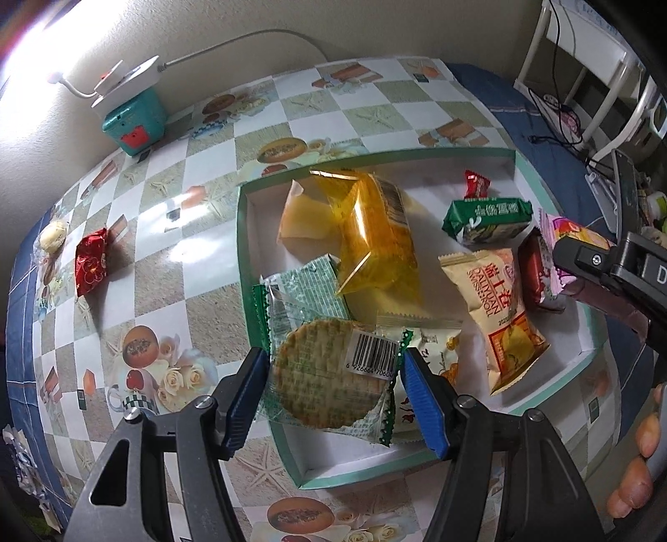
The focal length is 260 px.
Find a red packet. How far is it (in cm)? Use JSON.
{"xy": [478, 183], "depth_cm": 19.6}
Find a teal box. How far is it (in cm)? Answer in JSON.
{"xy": [142, 126], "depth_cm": 22.9}
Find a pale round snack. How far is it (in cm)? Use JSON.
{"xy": [325, 396], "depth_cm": 10.0}
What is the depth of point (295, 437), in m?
0.157
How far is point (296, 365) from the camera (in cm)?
10.2
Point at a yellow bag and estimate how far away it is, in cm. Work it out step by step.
Location: (367, 206)
Edge pixels: (341, 241), (408, 226)
Apparent size = √((408 − 341)² + (241 − 226)²) = 69 px
True size ≈ 4.6 cm
Depth = focal length × true size / apparent size = 260 × 4.6 / 69 = 17.3 cm
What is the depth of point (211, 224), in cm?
21.3
